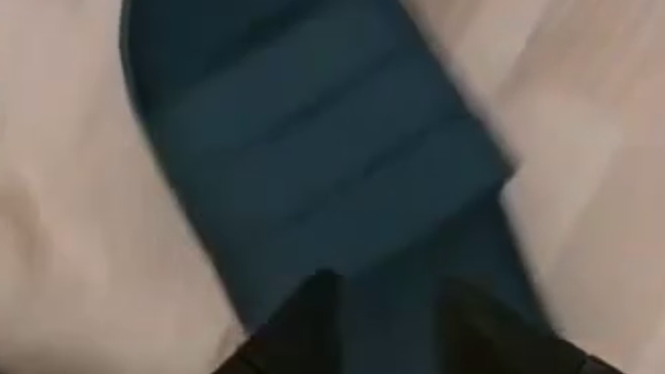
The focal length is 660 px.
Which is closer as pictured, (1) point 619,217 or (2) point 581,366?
(2) point 581,366

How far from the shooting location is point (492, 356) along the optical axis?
0.256 ft

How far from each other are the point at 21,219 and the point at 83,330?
0.145ft

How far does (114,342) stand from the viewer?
0.756 ft

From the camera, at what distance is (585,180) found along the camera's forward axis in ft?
0.749

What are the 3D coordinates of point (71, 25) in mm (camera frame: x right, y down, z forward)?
(-87, -54, 218)

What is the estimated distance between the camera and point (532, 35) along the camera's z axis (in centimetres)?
22.2

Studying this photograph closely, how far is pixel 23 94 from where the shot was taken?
0.724ft

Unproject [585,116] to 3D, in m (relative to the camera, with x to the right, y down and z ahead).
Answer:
(0.087, -0.024, 0.226)

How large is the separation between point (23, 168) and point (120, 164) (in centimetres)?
3.3

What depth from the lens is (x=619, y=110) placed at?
22.6 centimetres

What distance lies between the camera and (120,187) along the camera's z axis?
22.4cm

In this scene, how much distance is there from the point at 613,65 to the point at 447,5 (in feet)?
0.202

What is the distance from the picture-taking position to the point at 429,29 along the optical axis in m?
0.219

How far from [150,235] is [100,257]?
0.019 meters

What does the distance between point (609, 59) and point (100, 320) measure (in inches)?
7.82

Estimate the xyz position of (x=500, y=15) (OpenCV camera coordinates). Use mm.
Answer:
(57, -58, 220)

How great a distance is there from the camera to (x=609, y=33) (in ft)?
0.731

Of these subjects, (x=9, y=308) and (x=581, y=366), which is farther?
(x=9, y=308)

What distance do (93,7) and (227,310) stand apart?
11.2 cm
